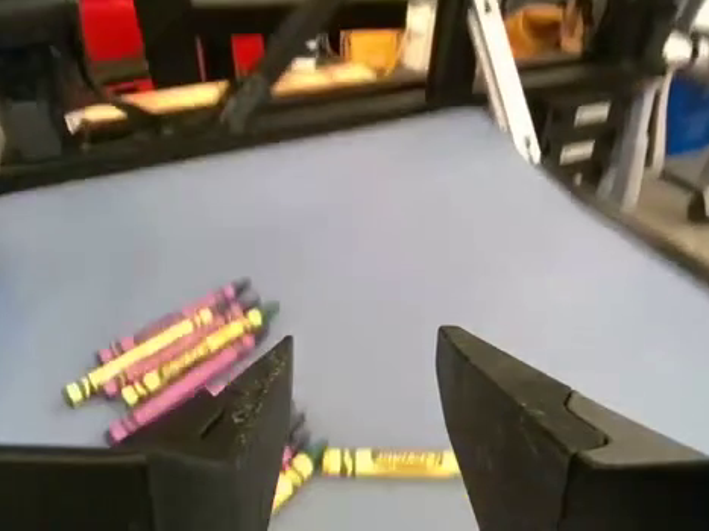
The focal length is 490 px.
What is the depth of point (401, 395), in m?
0.226
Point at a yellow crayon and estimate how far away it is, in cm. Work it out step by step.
Pixel: (79, 389)
Edges: (67, 397), (213, 313)
Apparent span = √((213 − 67)² + (397 − 313)²) = 168 px
Real span ≈ 7.8 cm
Depth = focal length × real span ÷ apparent span = 490 × 7.8 ÷ 168 = 22.8 cm
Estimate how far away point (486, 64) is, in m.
0.412
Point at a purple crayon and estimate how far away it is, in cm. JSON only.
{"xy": [223, 295], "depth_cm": 27.2}
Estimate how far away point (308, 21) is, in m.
0.379
